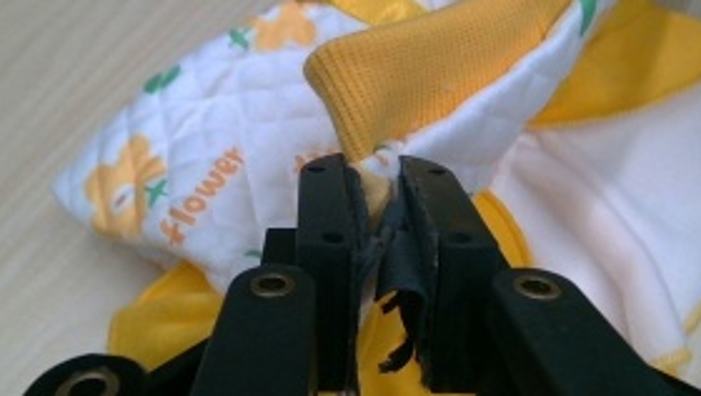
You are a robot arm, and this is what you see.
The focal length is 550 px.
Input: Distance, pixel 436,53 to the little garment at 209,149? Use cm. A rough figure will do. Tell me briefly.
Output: The estimated distance from the little garment at 209,149 to pixel 436,53 is 7 cm.
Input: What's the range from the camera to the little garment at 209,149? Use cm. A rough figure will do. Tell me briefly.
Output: The little garment at 209,149 lies at roughly 15 cm from the camera.
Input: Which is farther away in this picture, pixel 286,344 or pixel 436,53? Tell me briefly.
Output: Ranking pixel 286,344 and pixel 436,53 by depth, the farther comes out as pixel 436,53.
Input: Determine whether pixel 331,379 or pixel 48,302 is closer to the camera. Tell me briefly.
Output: Of pixel 331,379 and pixel 48,302, the camera is closer to pixel 331,379.
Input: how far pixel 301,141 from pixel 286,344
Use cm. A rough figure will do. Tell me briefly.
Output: In the real scene, pixel 301,141 and pixel 286,344 are separated by 9 cm, point to point.
